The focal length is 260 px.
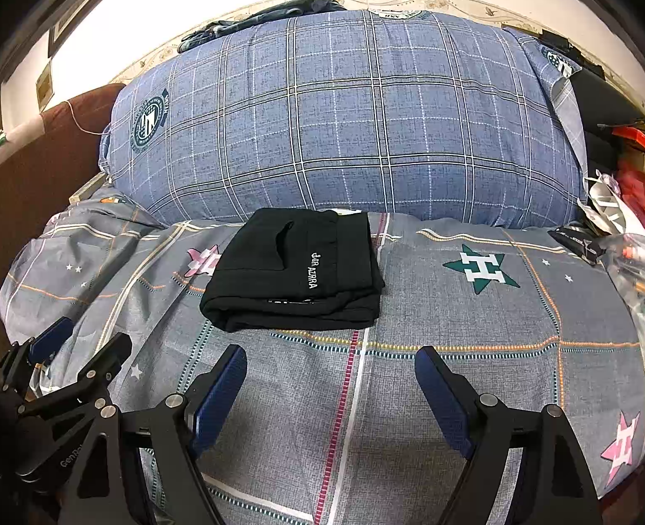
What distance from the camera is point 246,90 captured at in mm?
421

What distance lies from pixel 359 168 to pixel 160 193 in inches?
18.88

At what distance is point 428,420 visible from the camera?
171mm

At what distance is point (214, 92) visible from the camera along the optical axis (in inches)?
17.03

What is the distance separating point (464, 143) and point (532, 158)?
0.158 meters

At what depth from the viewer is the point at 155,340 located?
26.3 cm

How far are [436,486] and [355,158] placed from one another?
47.5 centimetres

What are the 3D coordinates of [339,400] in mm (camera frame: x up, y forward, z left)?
(-118, 198, -14)

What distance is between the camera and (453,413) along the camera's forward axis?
2.72 inches

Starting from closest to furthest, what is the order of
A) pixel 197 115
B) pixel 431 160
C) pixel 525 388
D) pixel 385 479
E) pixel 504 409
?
pixel 504 409 → pixel 385 479 → pixel 525 388 → pixel 431 160 → pixel 197 115

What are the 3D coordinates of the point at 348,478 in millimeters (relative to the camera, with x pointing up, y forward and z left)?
(-162, 142, -19)

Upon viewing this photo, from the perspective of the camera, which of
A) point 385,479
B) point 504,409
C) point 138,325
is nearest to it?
point 504,409

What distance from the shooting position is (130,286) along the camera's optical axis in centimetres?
32.9

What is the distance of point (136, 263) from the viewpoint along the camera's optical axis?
1.466 ft

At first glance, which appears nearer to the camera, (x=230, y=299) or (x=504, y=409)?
(x=504, y=409)

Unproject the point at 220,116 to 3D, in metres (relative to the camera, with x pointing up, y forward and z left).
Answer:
(0.310, 0.449, 0.215)

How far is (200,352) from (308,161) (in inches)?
14.49

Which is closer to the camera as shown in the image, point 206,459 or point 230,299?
point 206,459

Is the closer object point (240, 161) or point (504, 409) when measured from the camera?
point (504, 409)

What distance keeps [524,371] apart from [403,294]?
0.539 feet

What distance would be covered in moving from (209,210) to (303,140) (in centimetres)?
26.4

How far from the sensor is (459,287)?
27.8 cm

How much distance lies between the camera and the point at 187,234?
0.501m
